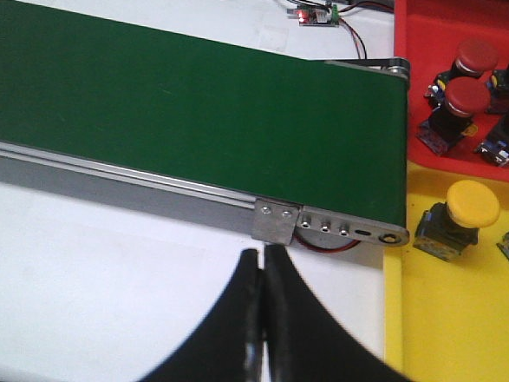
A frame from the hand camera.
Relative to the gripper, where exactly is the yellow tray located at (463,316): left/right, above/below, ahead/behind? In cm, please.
15.8 cm to the right, 16.2 cm down, 18.1 cm forward

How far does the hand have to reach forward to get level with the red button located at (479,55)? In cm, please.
30.5 cm

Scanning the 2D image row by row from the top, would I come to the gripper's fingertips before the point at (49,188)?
no

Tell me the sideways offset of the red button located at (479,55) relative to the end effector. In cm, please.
19.5 cm to the right

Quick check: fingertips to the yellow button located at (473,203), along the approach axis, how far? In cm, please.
18.4 cm

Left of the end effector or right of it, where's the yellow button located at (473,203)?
right

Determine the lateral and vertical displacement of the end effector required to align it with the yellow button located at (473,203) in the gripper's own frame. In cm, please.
15.0 cm to the right, 6.5 cm down

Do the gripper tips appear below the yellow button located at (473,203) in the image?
yes

